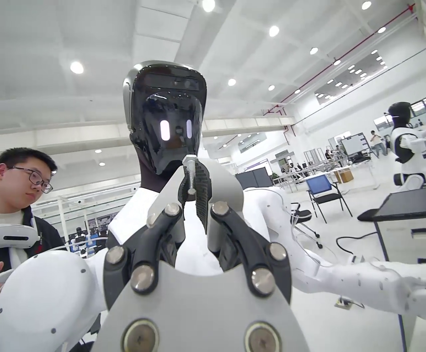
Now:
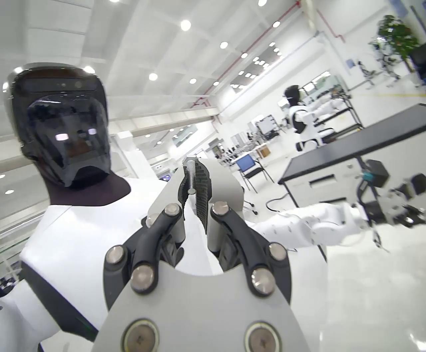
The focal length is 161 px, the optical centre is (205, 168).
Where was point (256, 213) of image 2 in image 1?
[320, 246]
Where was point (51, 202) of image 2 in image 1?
[141, 185]
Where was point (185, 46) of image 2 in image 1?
[270, 53]
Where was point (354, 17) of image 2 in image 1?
out of view
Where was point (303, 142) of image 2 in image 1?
[405, 175]
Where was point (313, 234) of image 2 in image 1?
[411, 300]
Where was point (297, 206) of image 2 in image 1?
[387, 256]
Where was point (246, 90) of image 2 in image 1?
[334, 101]
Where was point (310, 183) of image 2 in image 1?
[412, 232]
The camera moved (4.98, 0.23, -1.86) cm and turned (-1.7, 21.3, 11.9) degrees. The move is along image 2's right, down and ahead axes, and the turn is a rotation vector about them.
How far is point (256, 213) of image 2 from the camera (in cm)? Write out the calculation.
Same point in image 1: (320, 246)
Lens distortion: too large to triangulate
Depth by eye ≈ 276.8 cm
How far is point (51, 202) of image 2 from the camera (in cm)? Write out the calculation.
Same point in image 1: (141, 185)
Lens distortion: too large to triangulate
Depth by eye ≈ 29.3 cm
